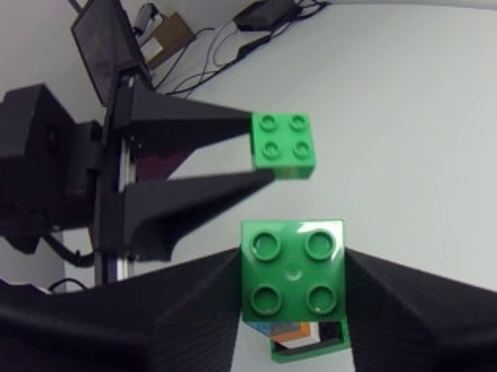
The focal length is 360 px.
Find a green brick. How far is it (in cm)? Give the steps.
Location: (283, 131)
Endpoints: (283, 114), (283, 177)
Apparent size = 177 - 114 = 63 px
Actual size ≈ 3.5 cm
Depth = focal length × actual size / apparent size = 360 × 3.5 / 63 = 20.0 cm
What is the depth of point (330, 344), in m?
0.301
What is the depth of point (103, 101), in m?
1.306
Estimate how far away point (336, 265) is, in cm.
10.5
